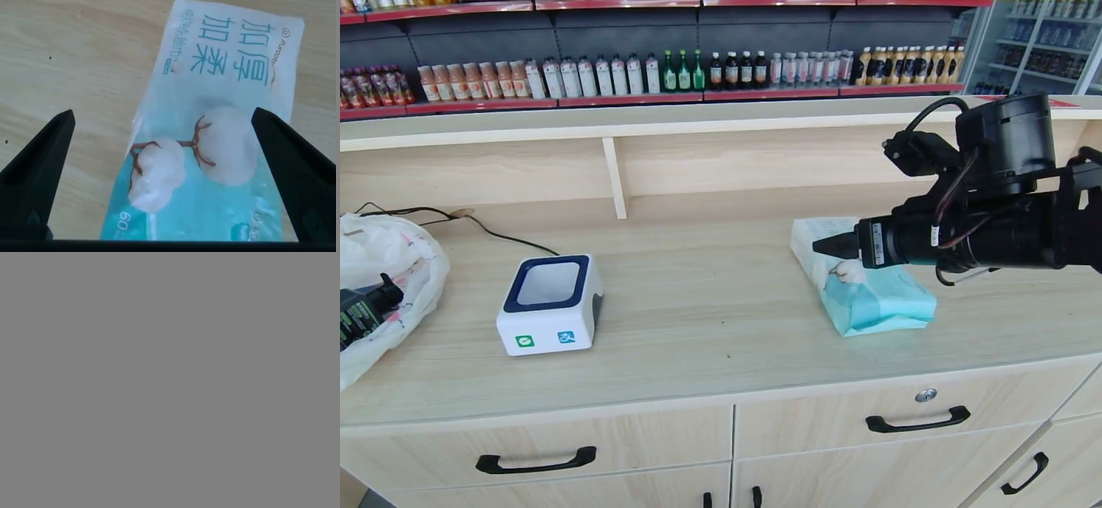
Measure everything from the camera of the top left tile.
Camera distance of the teal-and-white tissue pack located at x=219, y=105?

15.4 centimeters.

How far does the camera sit from the point at x=281, y=43?

17.3 centimeters.

how far between the point at x=222, y=126 and the teal-and-white tissue pack located at x=219, y=105

1.5 centimeters.

How far apart are the point at x=143, y=209 and the point at x=310, y=128 in real space, point to point?

17.1 centimeters.

From this vantage point, how far off is the point at x=300, y=35?

18.0 centimeters.

